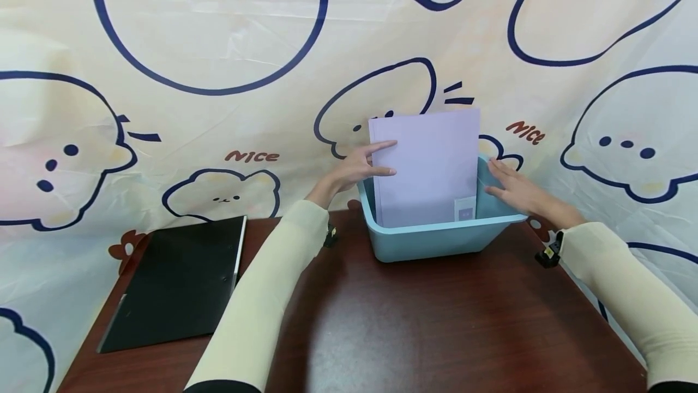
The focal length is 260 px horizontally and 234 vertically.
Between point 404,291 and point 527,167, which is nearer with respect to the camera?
point 404,291

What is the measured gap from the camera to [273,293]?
1.076 ft

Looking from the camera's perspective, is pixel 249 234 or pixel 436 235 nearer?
pixel 436 235

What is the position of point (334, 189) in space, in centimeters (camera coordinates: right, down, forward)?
(-3.9, -1.6, 47.4)

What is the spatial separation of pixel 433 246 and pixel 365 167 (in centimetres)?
23.7

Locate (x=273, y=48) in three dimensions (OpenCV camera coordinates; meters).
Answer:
(-0.118, -0.236, 0.374)

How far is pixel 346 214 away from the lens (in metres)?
0.705

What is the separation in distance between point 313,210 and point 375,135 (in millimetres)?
241

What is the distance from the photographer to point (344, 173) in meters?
0.474

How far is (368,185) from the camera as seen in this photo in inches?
22.76

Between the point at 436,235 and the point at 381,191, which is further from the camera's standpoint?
the point at 381,191

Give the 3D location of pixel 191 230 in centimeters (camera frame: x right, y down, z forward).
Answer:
(-41.7, 9.4, 66.3)

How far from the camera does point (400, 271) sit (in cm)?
59.1

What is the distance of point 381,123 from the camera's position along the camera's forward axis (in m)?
0.567

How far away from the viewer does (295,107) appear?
449mm

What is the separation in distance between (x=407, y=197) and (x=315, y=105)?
0.988 ft

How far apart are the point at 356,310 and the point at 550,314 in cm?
38.0

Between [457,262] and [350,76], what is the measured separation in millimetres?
493

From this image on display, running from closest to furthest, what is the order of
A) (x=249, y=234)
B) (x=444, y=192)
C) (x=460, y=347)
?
(x=460, y=347), (x=444, y=192), (x=249, y=234)

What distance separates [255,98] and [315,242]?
0.273 m

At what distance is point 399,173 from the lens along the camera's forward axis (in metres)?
0.594

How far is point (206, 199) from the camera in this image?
1.999 ft

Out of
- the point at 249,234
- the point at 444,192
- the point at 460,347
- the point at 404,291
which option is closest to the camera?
the point at 460,347
